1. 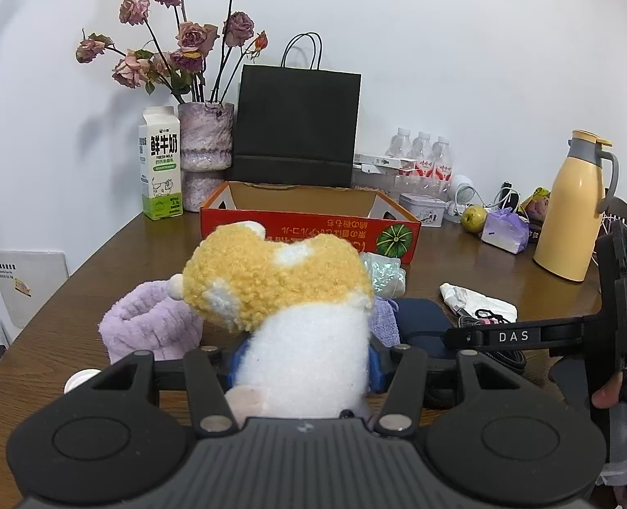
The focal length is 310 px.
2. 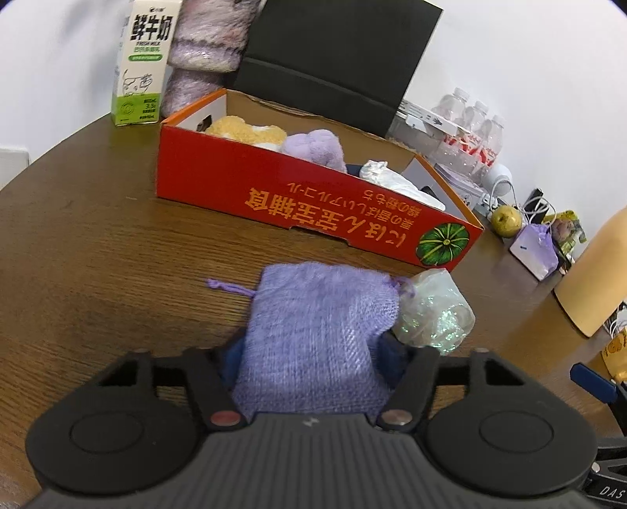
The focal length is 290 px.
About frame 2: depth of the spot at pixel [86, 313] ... 136 millimeters
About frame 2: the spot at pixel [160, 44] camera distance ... 284 millimeters
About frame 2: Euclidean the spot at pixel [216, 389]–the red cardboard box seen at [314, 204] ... 197 millimeters
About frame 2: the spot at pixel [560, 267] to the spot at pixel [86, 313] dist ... 905 millimeters
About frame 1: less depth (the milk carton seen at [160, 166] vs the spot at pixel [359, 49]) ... the milk carton seen at [160, 166]
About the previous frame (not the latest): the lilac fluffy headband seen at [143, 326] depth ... 194 millimeters
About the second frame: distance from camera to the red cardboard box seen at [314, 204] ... 248 millimeters
